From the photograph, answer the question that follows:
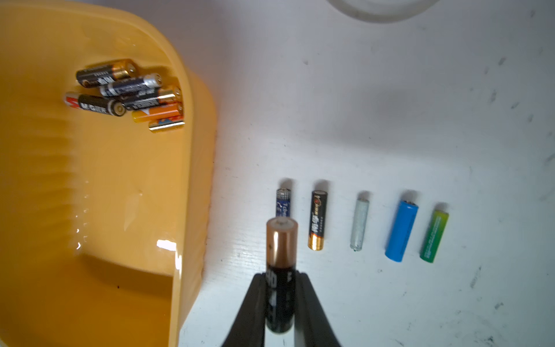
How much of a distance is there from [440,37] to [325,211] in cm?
15.6

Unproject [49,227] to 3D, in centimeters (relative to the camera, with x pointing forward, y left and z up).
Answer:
(17.9, 21.0, -4.7)

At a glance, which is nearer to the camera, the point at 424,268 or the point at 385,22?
the point at 385,22

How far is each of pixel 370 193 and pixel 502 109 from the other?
0.118 m

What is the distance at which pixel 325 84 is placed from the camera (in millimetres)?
164

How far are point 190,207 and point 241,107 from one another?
0.091m

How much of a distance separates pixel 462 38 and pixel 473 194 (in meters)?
0.118

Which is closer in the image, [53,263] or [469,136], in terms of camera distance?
[469,136]

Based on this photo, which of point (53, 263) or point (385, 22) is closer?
point (385, 22)

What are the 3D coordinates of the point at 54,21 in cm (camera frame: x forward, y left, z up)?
(12.3, 14.2, 8.9)

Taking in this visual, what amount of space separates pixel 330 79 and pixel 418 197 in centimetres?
12.3

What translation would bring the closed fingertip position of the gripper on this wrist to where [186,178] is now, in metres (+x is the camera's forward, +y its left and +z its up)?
(0.022, 0.056, 0.047)

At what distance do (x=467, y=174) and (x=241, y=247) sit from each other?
0.209m

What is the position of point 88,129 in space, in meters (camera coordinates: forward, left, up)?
(0.184, 0.179, 0.037)

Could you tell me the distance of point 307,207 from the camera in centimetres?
18.0

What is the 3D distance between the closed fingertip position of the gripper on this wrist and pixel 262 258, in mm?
101

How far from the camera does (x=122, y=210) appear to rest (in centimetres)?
19.4

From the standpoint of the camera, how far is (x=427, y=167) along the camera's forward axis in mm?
166

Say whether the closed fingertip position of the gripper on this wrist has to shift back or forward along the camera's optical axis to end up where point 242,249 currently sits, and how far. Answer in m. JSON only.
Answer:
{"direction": "forward", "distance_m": 0.097}

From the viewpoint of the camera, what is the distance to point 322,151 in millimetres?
172

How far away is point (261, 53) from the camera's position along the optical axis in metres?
0.165

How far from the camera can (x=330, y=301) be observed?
0.631 feet

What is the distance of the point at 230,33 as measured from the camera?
0.539 ft

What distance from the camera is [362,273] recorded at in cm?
18.5

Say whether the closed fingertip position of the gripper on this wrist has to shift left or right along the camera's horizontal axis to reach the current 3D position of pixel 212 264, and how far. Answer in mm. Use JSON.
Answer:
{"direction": "left", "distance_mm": 66}
